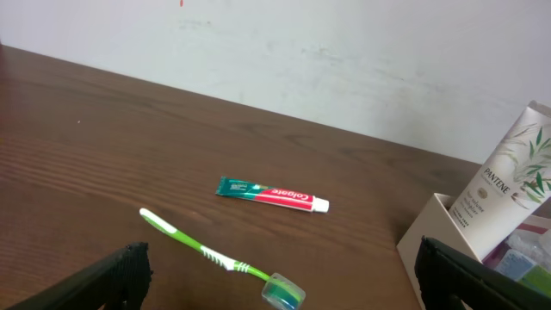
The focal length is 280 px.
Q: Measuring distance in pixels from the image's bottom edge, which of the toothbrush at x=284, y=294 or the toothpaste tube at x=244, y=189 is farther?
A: the toothpaste tube
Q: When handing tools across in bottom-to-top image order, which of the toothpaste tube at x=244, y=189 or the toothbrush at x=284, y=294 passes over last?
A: the toothpaste tube
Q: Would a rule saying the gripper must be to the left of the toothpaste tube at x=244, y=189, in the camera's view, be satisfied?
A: no
